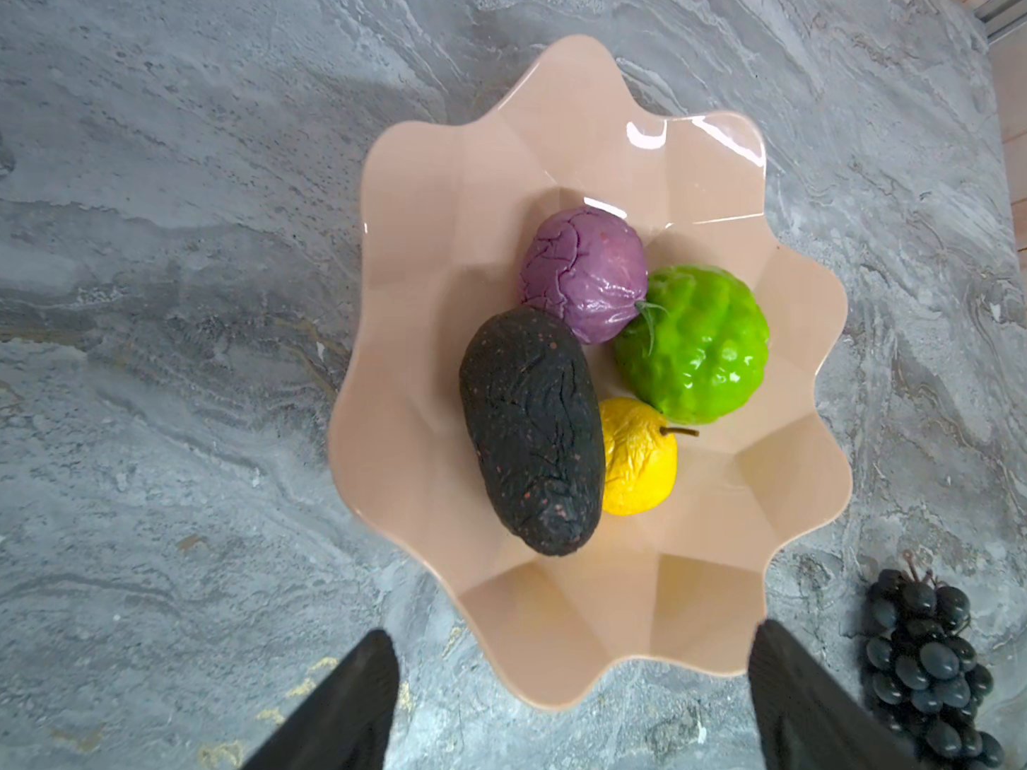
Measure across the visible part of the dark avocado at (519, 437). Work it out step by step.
Real size ~ 4.7 cm
Edge pixels: (476, 450), (599, 414)
Size in pixels = sqrt((599 - 476)**2 + (450 - 414)**2) = 128 px
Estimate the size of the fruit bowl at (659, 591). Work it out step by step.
Real size ~ 23.5 cm
Edge pixels: (449, 126), (740, 671)
Size in pixels = sqrt((740 - 449)**2 + (671 - 126)**2) = 618 px
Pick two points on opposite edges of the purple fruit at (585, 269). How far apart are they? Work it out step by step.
Real size ~ 5.1 cm
Edge pixels: (535, 236), (636, 303)
Size in pixels = sqrt((636 - 535)**2 + (303 - 236)**2) = 121 px
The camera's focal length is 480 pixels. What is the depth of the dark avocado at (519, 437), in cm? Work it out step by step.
Distance = focal length * real size / size in pixels = 480 * 4.7 / 128 = 17.6 cm
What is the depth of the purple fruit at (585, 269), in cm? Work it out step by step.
Distance = focal length * real size / size in pixels = 480 * 5.1 / 121 = 20.2 cm
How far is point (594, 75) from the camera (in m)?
0.204
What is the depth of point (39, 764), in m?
0.154
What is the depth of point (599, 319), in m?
0.203
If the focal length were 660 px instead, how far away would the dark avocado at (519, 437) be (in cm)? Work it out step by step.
Distance = focal length * real size / size in pixels = 660 * 4.7 / 128 = 24.2 cm
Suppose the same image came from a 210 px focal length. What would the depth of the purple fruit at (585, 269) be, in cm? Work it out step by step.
Distance = focal length * real size / size in pixels = 210 * 5.1 / 121 = 8.9 cm
